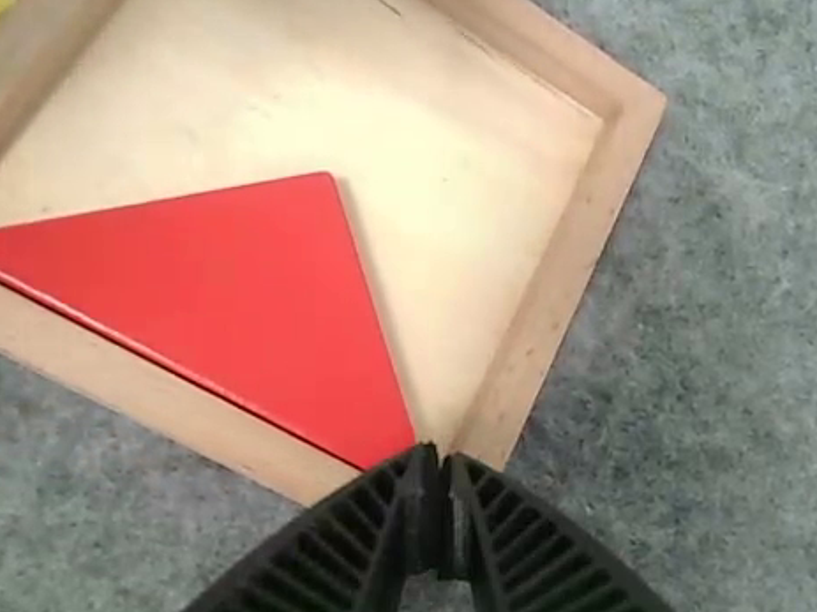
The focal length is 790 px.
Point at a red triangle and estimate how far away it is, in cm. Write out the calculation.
Pixel: (235, 288)
Opposite edges: (165, 365), (260, 184)
Span in the image = sqrt((260 - 165)**2 + (365 - 184)**2) = 204 px
Actual span ~ 3.9 cm
Distance = focal length * actual span / span in the image = 790 * 3.9 / 204 = 15.1 cm
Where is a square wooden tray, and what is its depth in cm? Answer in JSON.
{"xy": [173, 59], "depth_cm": 16.2}
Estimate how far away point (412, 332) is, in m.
0.168
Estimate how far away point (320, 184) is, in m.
0.162
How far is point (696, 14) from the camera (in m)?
0.210
